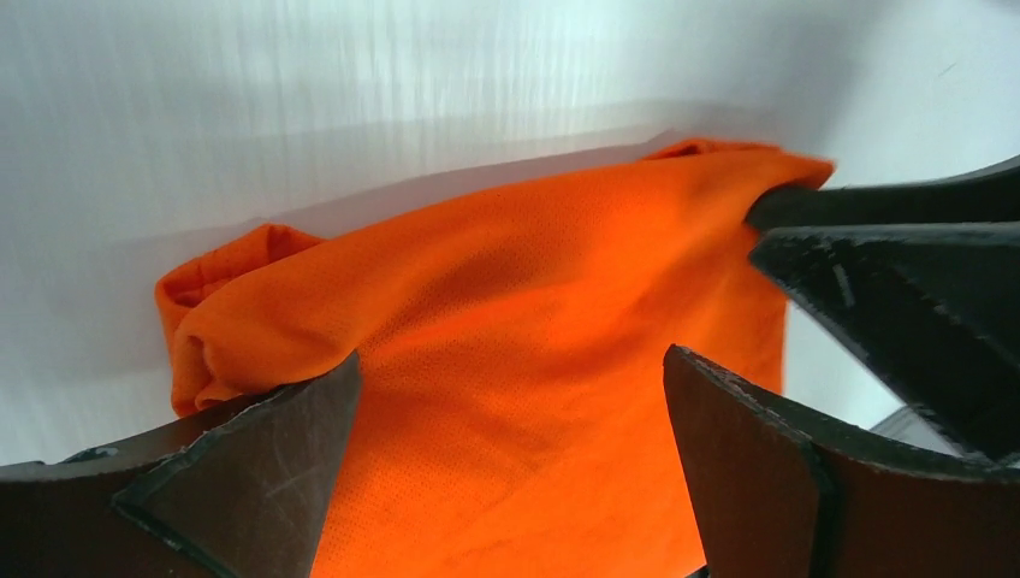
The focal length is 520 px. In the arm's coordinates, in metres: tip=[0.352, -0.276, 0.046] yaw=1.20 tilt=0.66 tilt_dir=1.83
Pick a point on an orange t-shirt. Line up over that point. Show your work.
Orange t-shirt: pixel (505, 361)
Where the gripper would land: (486, 344)
Offset right in the image ≈ 0.007 m
Offset up in the image ≈ -0.010 m
Image right, in the arm's axes = (cos(yaw), sin(yaw)) = (cos(1.20), sin(1.20)) = (0.362, 0.932)
Image up, in the arm's axes = (-sin(yaw), cos(yaw)) = (-0.932, 0.362)
Move = offset right × image right + offset up × image up = 0.007 × (0.362, 0.932) + (-0.010) × (-0.932, 0.362) = (0.012, 0.003) m
Goal = tip + move = (0.352, -0.276) + (0.012, 0.003) = (0.364, -0.273) m
Distance to move = √(0.012² + 0.003²) = 0.012 m
Lined up to begin with (within 0.02 m)? 0.012 < 0.02, so yes
